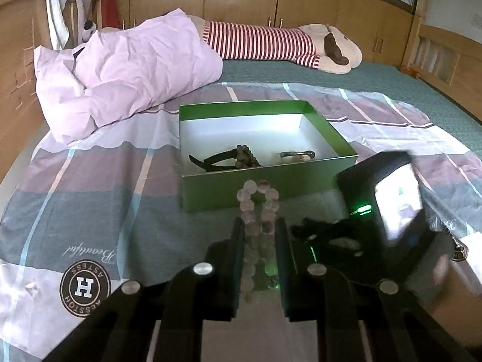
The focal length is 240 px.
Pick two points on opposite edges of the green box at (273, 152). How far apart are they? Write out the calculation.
Physical span ≈ 29.7 cm
Edge pixels: (182, 158), (352, 147)
Apparent span = √((352 − 182)² + (158 − 147)²) = 170 px
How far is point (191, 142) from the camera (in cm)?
45.1
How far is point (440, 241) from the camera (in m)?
0.134
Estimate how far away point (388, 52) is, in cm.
136.9
